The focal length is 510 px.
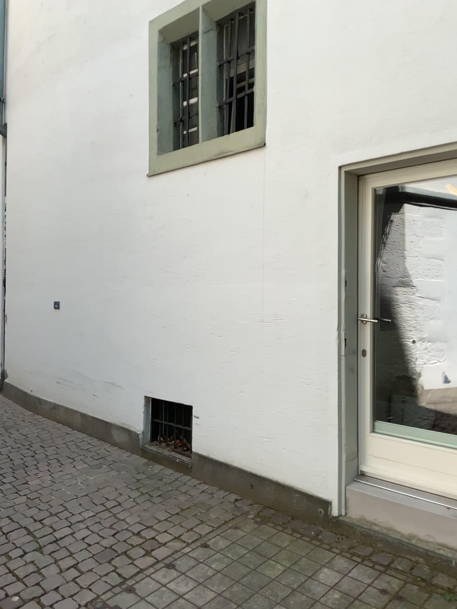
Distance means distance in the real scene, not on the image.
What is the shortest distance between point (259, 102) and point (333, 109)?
0.64m

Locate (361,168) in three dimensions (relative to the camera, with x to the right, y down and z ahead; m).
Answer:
(0.76, -0.77, 2.90)

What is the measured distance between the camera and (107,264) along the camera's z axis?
463cm

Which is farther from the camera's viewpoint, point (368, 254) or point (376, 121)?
point (368, 254)

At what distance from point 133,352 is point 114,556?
185 cm

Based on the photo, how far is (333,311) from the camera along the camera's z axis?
9.86 feet

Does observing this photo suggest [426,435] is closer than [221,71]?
Yes

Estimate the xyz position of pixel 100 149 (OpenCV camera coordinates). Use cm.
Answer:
(-121, -143, 475)

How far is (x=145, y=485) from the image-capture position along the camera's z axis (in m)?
3.66

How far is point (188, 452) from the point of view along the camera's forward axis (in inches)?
157

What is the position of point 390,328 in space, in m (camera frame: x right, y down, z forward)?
(1.24, 0.20, 3.91)

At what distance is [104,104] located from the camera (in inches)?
185

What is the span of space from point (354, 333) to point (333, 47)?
5.57ft

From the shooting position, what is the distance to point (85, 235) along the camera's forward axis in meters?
4.90

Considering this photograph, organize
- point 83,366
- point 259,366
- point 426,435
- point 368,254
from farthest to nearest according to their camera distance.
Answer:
point 83,366 > point 259,366 > point 368,254 > point 426,435

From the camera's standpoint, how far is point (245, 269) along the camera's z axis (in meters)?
3.47

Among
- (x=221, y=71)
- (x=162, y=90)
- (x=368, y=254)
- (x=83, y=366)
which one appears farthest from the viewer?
(x=83, y=366)

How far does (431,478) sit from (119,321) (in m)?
2.81

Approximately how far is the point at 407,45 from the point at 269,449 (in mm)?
2506

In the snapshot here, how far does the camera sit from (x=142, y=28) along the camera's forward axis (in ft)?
14.1

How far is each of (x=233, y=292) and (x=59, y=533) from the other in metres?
1.87

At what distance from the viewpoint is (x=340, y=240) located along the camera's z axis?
3025 millimetres

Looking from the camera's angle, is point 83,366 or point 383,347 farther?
point 83,366
